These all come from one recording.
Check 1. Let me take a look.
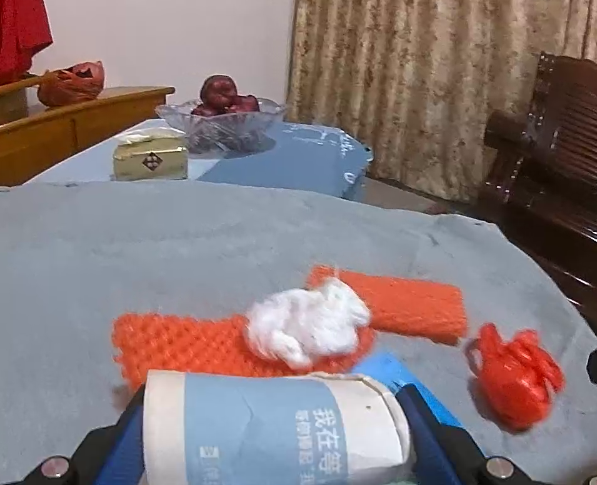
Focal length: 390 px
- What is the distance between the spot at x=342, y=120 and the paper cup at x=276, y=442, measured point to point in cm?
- Taking depth into account, the spot at x=342, y=120 and the paper cup at x=276, y=442 are 244.2 cm apart.
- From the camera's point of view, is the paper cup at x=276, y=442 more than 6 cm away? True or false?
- true
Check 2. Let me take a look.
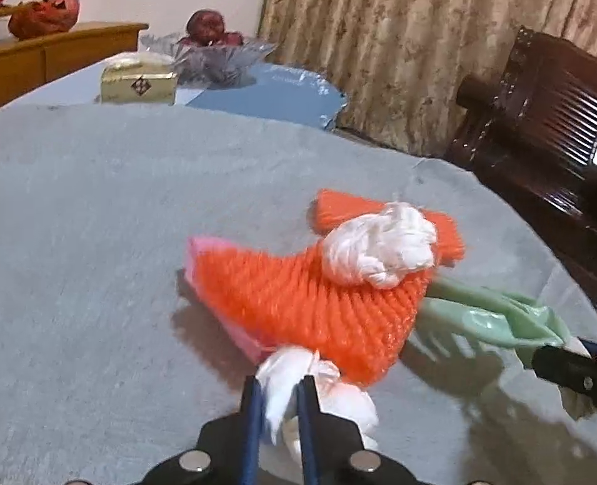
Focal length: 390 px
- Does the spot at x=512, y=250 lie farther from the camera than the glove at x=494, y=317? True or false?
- true
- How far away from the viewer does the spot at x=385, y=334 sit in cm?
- The distance between the lens and the spot at x=385, y=334 is 16.3 cm.
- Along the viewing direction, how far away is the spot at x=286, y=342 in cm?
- The range from the camera to the spot at x=286, y=342 is 15.7 cm.
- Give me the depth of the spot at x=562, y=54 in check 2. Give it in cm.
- The distance between the camera and the spot at x=562, y=54 in check 2 comes out to 135.6 cm.
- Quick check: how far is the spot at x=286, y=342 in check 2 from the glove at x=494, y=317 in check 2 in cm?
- The real-world distance between the spot at x=286, y=342 in check 2 and the glove at x=494, y=317 in check 2 is approximately 12.0 cm.
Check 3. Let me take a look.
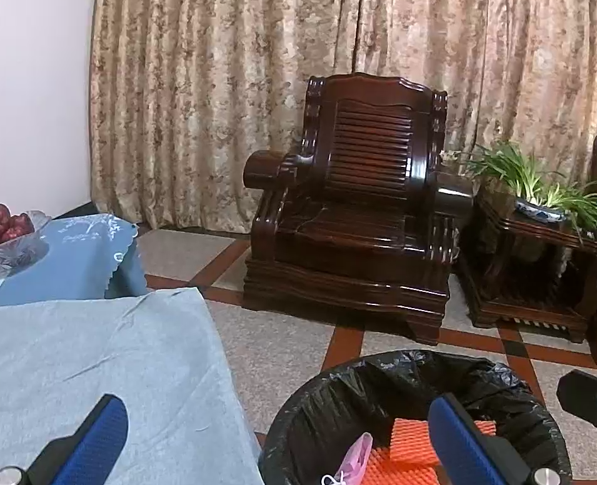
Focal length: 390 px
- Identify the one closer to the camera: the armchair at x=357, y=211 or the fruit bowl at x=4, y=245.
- Comparing the armchair at x=357, y=211 with the fruit bowl at x=4, y=245, the nearer to the camera is the fruit bowl.
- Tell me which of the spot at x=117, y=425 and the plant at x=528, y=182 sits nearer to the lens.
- For the spot at x=117, y=425 versus the plant at x=528, y=182, closer to the camera is the spot at x=117, y=425.
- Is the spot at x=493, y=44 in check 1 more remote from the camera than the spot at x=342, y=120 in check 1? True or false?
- false
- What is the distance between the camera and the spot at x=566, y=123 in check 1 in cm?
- The spot at x=566, y=123 in check 1 sits 140.3 cm from the camera.
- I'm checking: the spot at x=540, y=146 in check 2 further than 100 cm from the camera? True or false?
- true
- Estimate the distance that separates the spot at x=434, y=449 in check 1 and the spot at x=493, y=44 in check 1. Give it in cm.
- The distance from the spot at x=434, y=449 in check 1 to the spot at x=493, y=44 in check 1 is 220.2 cm.
